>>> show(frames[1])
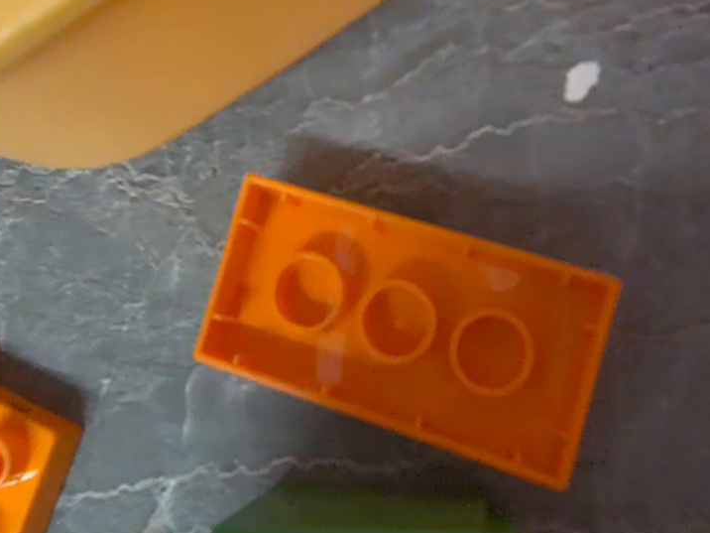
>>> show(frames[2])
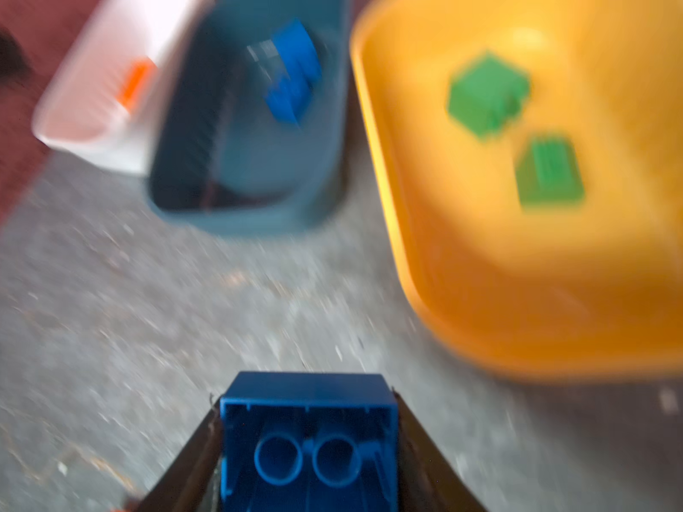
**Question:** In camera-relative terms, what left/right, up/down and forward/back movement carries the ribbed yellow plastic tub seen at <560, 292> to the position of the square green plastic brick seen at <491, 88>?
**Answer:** 2.7 cm left, 12.5 cm up, 2.1 cm forward

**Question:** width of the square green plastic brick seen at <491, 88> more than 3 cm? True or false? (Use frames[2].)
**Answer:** true

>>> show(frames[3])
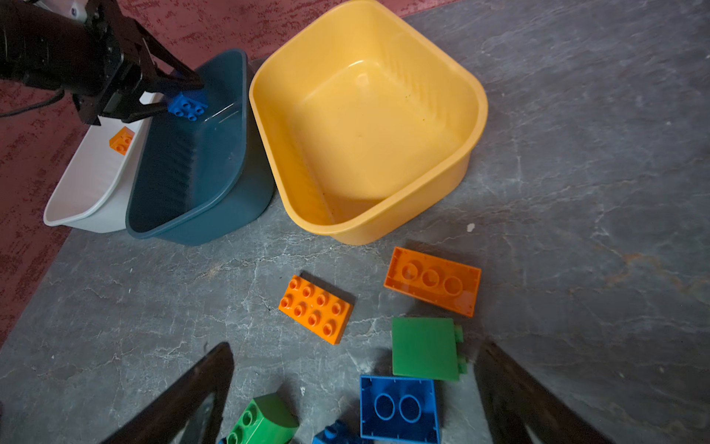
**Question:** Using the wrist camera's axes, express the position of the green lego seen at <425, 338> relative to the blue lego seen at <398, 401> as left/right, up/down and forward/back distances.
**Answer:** 1.6 cm right, 4.0 cm up, 0.4 cm back

